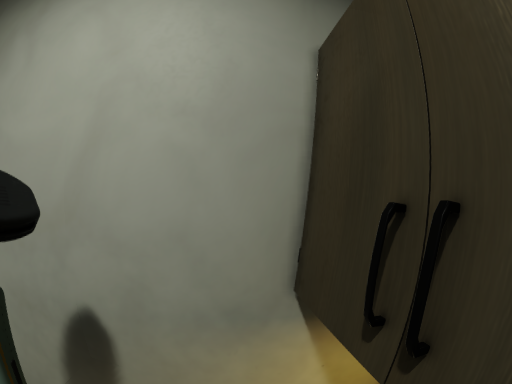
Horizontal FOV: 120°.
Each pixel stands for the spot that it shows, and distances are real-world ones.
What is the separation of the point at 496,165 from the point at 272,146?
52.8 cm

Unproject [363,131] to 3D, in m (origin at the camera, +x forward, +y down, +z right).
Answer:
(0.388, -0.105, 0.187)

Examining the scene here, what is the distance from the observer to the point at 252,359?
59.6cm

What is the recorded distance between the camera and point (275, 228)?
62.2cm

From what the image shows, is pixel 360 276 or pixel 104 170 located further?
pixel 104 170

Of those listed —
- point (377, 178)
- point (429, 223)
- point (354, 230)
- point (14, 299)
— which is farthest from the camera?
point (14, 299)

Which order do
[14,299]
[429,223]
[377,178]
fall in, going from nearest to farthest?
[429,223]
[377,178]
[14,299]

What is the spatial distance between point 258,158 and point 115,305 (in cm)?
56.7

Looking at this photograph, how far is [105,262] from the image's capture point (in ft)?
1.809

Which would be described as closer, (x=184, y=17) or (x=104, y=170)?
(x=104, y=170)

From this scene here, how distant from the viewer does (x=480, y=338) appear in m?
0.118

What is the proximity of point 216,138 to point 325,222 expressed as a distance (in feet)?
1.109

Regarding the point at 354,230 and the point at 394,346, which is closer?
the point at 394,346

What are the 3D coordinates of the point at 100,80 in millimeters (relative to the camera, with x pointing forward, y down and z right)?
(566, -328, -458)

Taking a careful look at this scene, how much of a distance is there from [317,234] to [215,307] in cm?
32.8

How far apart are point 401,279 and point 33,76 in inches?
43.49

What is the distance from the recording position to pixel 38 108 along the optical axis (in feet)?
1.733

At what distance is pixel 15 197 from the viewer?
0.265 metres

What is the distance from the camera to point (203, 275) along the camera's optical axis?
0.590 m

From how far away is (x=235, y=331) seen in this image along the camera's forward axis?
1.949 ft

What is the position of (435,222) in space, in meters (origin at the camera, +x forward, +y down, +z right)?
(0.180, 0.028, 0.164)

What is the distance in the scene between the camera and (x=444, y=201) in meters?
0.182

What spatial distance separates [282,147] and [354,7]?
0.409 meters
